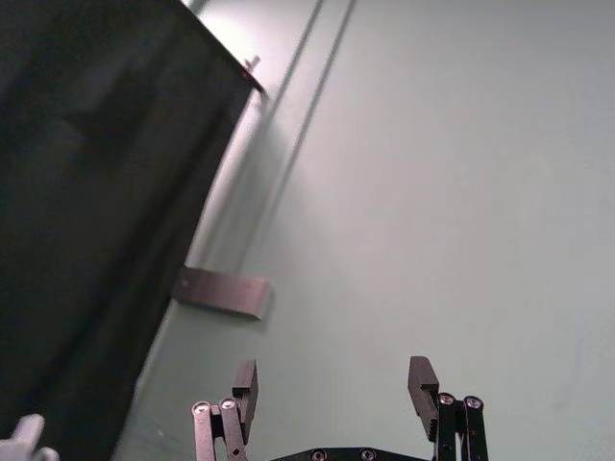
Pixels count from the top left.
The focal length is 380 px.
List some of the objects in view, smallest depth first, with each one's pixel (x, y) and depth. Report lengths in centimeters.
brown rectangular block: [239, 294], 87.1 cm
black cloth: [118, 118], 87.8 cm

